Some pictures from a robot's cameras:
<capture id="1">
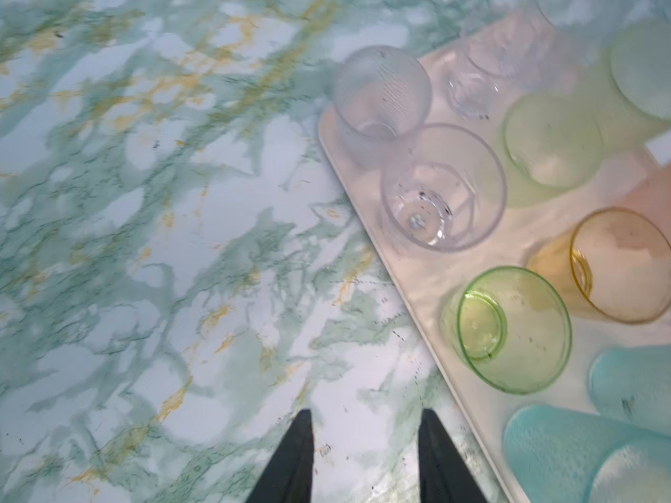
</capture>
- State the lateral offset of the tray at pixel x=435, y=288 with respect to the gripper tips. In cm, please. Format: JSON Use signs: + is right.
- {"right_cm": 6.5}
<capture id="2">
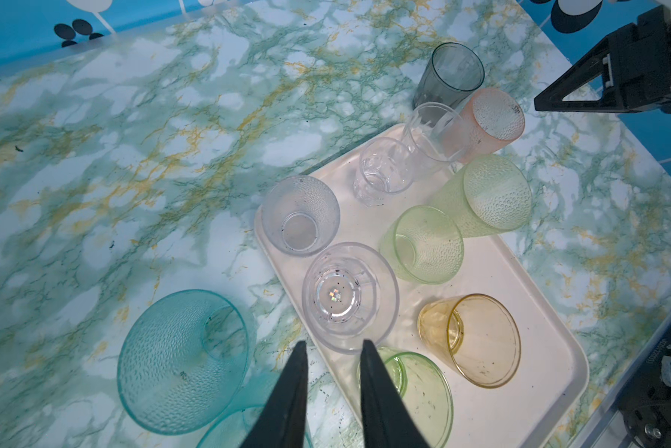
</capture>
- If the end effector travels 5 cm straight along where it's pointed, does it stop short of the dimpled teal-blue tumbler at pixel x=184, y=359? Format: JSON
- {"result": true}
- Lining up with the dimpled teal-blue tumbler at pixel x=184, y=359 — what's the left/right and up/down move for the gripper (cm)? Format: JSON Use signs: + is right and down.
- {"right_cm": -13.3, "down_cm": 12.8}
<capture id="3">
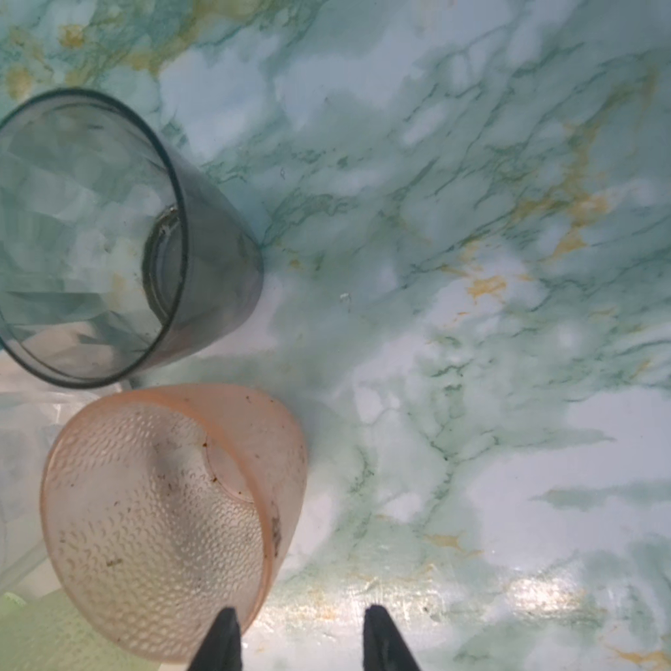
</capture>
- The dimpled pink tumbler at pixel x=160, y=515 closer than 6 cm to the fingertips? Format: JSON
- {"result": false}
